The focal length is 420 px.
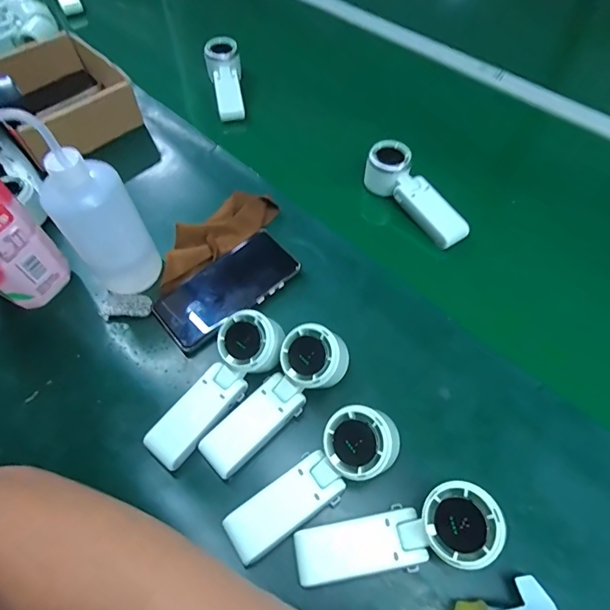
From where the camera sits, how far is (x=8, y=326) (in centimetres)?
49.0

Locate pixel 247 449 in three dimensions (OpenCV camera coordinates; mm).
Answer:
(-53, 131, 387)

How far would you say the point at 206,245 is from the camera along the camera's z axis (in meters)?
0.520

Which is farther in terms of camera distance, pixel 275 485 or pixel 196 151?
pixel 196 151

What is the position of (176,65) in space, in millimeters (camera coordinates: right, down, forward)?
(-404, -751, 1329)

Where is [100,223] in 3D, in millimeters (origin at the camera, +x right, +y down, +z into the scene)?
(-203, -81, 423)

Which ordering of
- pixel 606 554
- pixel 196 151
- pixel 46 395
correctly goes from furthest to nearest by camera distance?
pixel 196 151, pixel 46 395, pixel 606 554

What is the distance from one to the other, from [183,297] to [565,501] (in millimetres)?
423

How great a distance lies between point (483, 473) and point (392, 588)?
0.406 feet

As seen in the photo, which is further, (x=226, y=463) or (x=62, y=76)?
(x=62, y=76)

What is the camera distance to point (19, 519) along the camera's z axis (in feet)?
0.842

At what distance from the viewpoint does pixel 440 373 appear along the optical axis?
1.444 feet

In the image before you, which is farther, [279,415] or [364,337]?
[364,337]

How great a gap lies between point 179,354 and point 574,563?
1.324 feet

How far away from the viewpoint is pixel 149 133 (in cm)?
65.2

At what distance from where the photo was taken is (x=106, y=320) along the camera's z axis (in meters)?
0.480

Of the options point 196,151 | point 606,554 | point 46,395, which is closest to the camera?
point 606,554

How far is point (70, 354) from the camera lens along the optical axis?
46.3 cm

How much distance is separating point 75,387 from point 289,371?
0.233 meters

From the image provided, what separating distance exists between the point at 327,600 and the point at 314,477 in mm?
92

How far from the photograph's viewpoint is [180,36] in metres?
1.267

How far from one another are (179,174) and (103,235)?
0.786ft

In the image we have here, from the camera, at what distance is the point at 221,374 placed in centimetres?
42.2
